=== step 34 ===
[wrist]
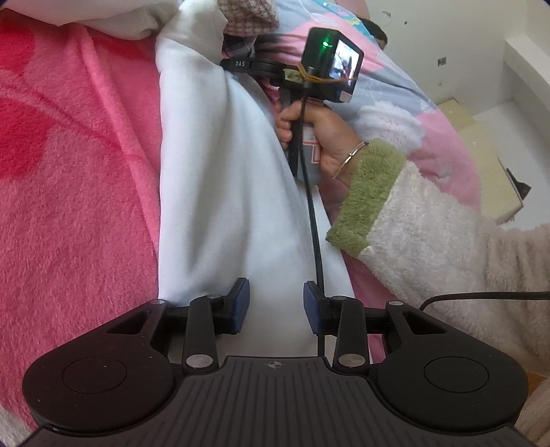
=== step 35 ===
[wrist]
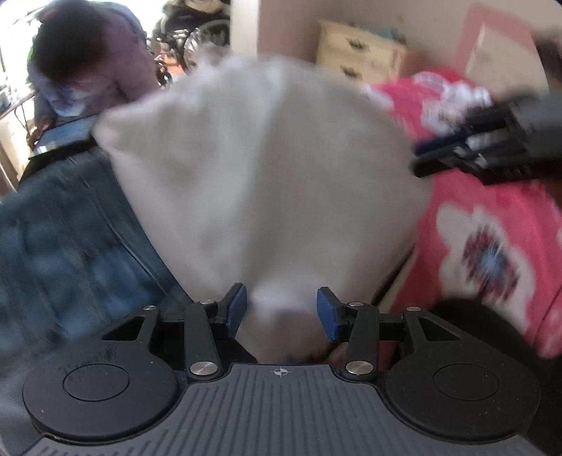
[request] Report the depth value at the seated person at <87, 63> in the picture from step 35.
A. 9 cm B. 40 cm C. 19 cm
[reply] B
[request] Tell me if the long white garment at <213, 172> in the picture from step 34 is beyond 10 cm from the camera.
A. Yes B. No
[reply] A
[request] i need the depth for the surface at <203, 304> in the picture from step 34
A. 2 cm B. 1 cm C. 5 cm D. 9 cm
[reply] D
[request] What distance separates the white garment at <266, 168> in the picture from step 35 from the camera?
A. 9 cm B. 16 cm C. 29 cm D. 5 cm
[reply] B
